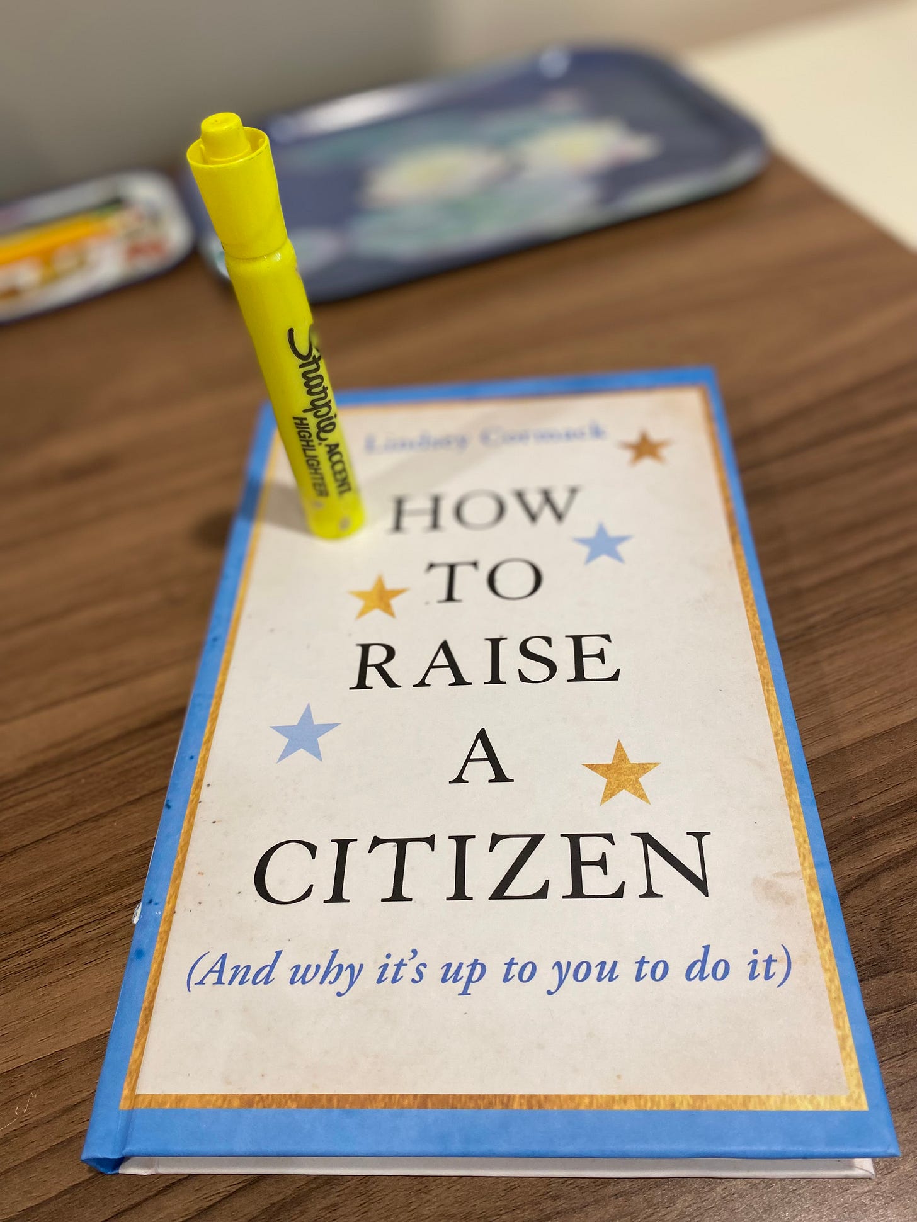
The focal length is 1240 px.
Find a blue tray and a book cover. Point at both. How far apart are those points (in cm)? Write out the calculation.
Blue tray: pixel (493, 165), depth ≈ 42.4 cm
Book cover: pixel (493, 821), depth ≈ 26.8 cm
Offset across the image ≈ 19.8 cm
Depth offset = 42.4 - 26.8 = 15.6 cm
Total distance = sqrt(offset across the image^2 + depth offset^2) = sqrt(19.8^2 + 15.6^2) = 25.2 cm
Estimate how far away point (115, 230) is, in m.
0.426
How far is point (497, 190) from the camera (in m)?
0.415
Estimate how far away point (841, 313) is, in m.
0.368
